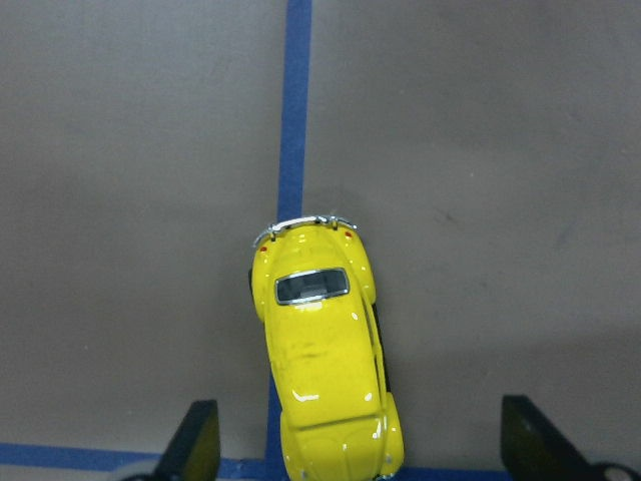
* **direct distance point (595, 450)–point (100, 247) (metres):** 0.230
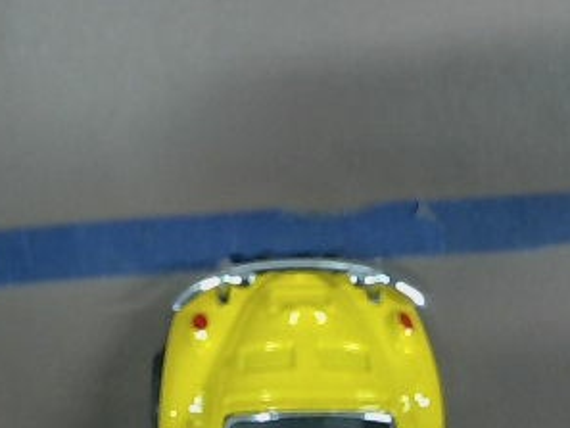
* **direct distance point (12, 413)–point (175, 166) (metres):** 0.055
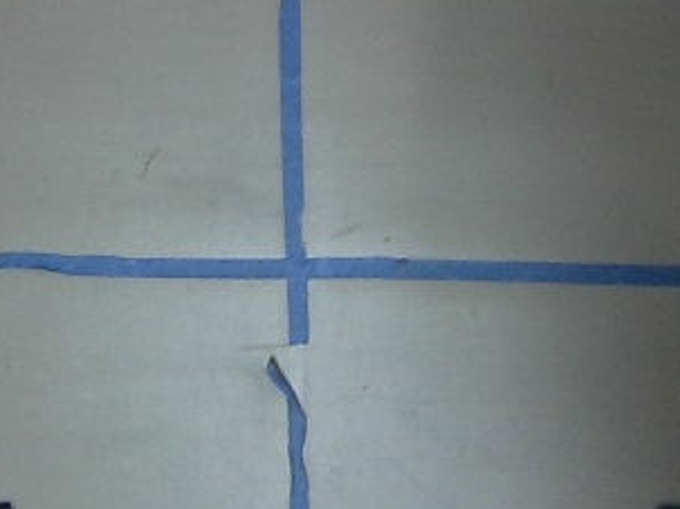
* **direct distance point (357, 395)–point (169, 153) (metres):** 0.147
